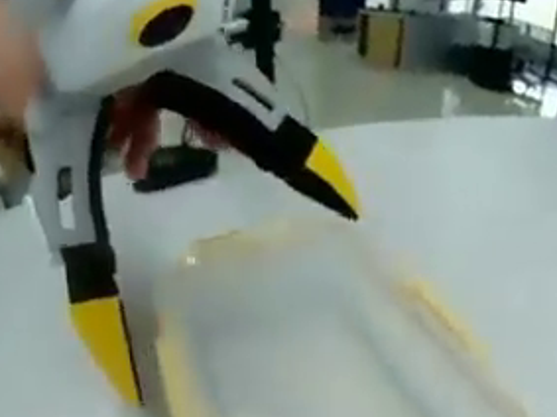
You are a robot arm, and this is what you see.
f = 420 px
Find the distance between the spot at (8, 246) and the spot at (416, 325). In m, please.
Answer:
Roughly 0.402 m.
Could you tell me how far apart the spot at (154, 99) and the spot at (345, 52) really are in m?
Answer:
That's roughly 5.297 m.
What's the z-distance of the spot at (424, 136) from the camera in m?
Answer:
Maybe 0.545 m.
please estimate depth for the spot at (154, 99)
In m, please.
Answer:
About 0.203 m from the camera.
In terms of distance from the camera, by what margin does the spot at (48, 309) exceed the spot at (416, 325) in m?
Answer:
Close to 0.041 m.
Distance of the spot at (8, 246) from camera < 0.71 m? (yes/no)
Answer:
Yes.
